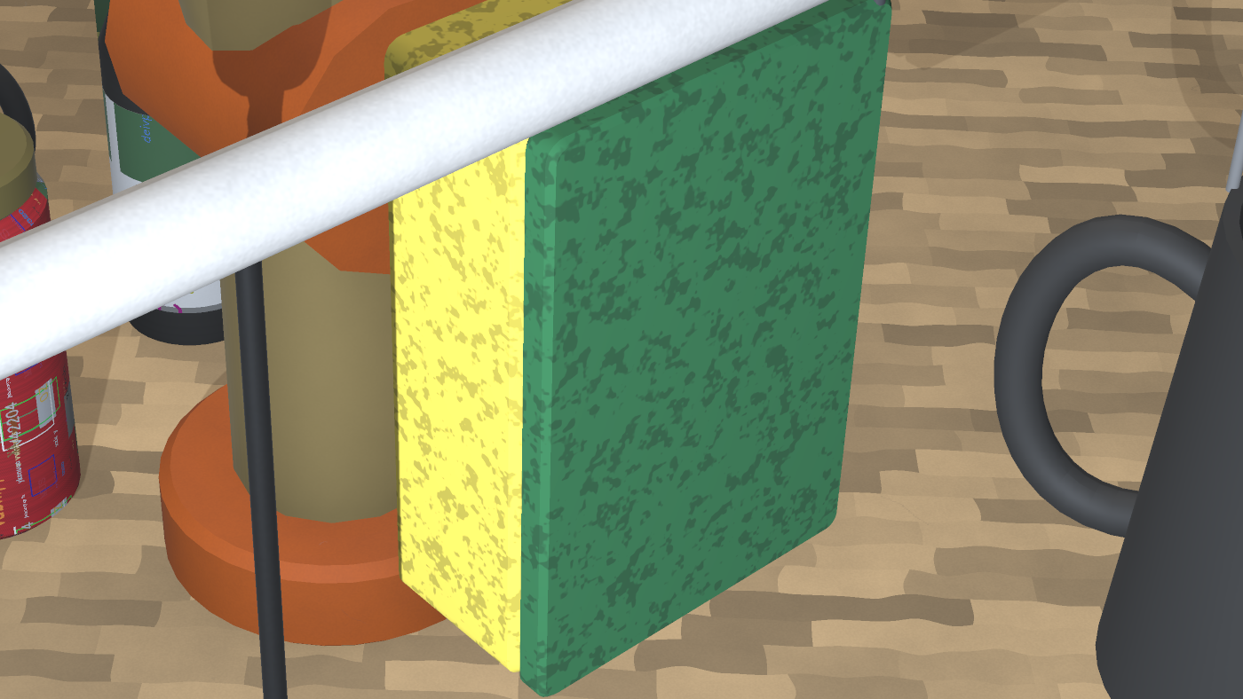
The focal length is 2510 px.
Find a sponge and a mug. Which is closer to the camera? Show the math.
Sponge: at (632, 340), depth ≈ 35.3 cm
Mug: at (1189, 468), depth ≈ 47.1 cm
Comparison: 35.3 < 47.1
Closer: sponge
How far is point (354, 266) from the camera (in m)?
0.729
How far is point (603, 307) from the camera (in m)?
0.345
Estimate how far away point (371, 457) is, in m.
0.799
